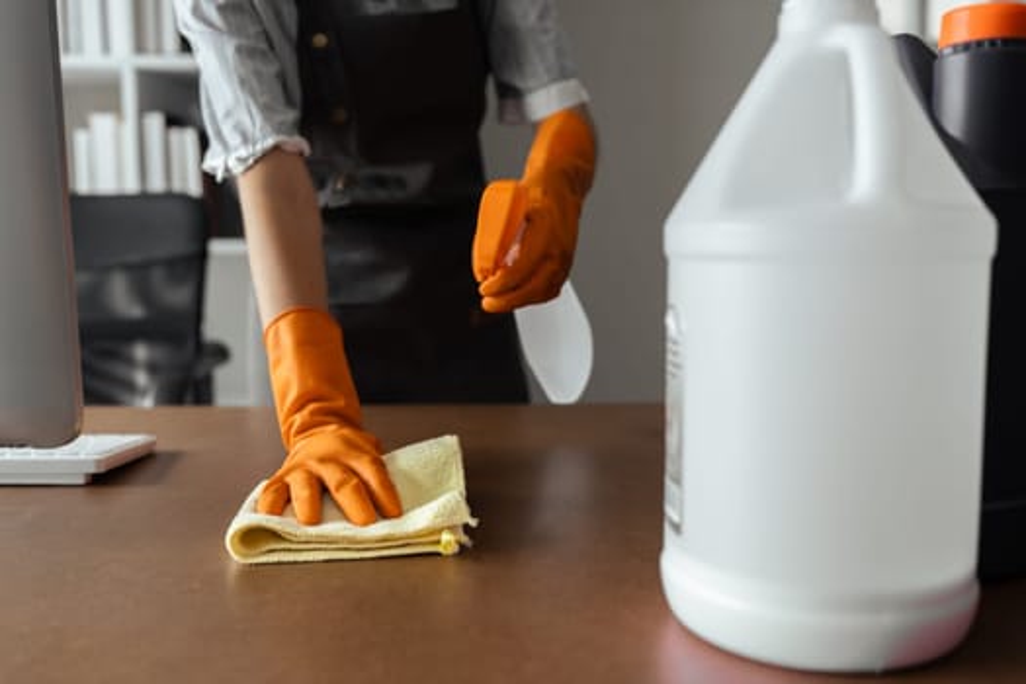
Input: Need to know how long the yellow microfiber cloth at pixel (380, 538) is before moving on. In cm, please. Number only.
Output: 19.2
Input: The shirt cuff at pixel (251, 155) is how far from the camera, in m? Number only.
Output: 1.555
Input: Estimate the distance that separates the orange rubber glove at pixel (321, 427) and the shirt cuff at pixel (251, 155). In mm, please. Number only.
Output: 383
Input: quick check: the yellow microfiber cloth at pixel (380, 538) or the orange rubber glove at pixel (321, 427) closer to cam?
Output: yellow microfiber cloth
